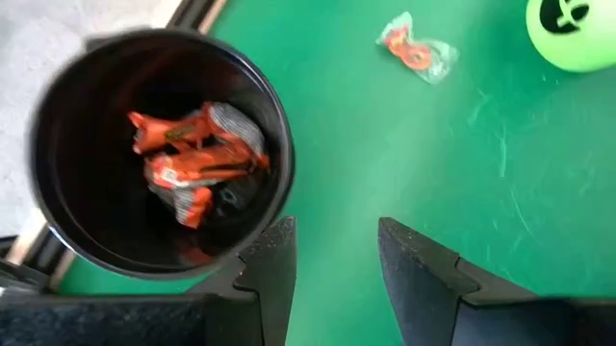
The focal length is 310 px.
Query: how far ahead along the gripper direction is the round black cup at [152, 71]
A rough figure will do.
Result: 5 inches
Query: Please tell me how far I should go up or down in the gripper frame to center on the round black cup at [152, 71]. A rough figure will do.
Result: 2 inches up
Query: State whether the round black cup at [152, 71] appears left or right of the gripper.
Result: Left
